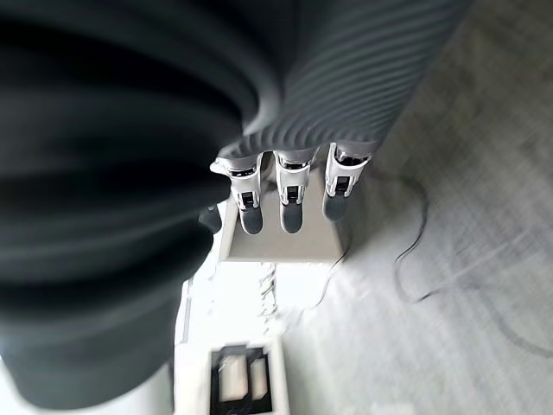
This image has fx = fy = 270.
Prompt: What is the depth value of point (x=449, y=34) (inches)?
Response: 2.8 inches

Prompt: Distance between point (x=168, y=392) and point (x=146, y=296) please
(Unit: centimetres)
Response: 4.8 centimetres

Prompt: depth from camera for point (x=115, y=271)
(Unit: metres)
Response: 0.064 metres

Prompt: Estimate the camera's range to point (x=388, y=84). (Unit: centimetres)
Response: 7.7 centimetres

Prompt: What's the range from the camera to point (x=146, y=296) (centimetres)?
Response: 6.8 centimetres

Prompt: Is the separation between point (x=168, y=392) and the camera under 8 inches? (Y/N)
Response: Y

